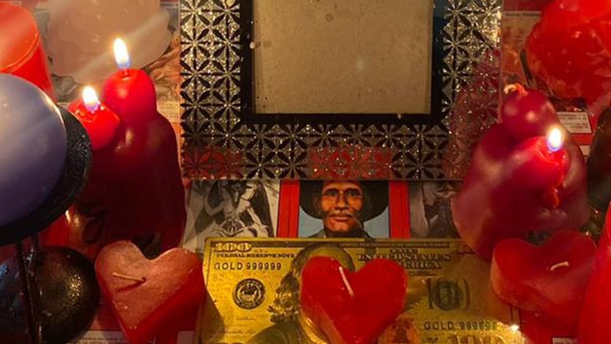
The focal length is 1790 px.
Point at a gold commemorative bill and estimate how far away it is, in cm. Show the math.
Position in the image: (415, 335)
Opposite edges: (209, 295), (517, 314)
Apparent size = √((517 − 209)² + (314 − 295)²) = 309 px
Actual size ≈ 14.8 cm
Depth = focal length × actual size / apparent size = 1790 × 14.8 / 309 = 85.7 cm
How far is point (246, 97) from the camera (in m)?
0.893
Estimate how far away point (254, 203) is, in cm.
89.9
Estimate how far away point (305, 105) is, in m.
0.898
